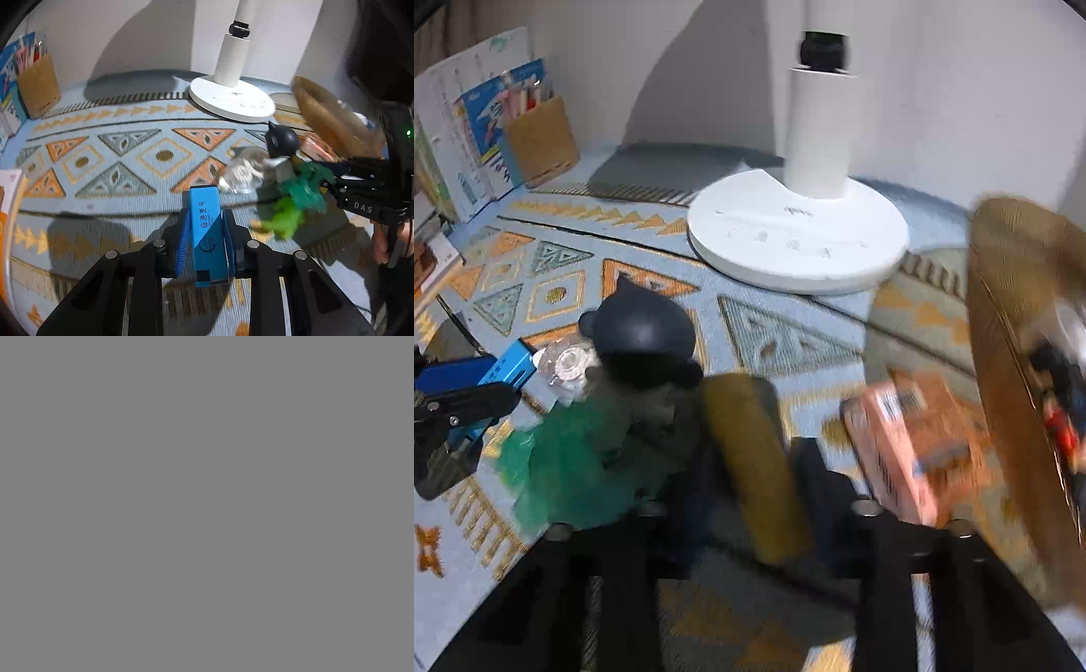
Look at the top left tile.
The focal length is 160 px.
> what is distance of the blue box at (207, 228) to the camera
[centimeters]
About 11.0 centimeters.
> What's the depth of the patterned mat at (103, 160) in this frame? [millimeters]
About 147 millimeters.
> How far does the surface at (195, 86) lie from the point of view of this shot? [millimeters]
About 240 millimeters.
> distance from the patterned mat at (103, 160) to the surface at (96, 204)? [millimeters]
About 52 millimeters.
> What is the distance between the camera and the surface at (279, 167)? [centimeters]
About 15.1 centimeters.
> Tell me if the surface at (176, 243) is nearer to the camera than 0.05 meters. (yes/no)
No.
